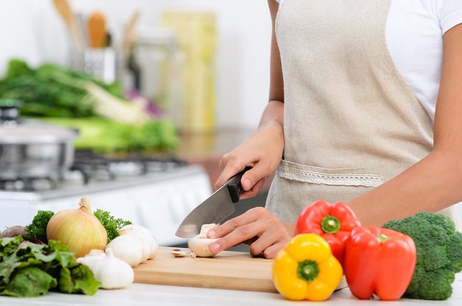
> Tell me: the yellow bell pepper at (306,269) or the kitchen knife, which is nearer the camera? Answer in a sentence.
The closer one is the yellow bell pepper.
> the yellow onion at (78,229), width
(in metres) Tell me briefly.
About 0.08 m, judging by the image.
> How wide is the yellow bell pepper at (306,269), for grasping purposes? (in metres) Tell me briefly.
Something like 0.09 m.
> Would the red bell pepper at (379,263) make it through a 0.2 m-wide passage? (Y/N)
Y
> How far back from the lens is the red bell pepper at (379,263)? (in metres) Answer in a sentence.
It's roughly 1.58 m from the lens.
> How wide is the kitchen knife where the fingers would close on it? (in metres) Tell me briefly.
0.04 m, roughly.
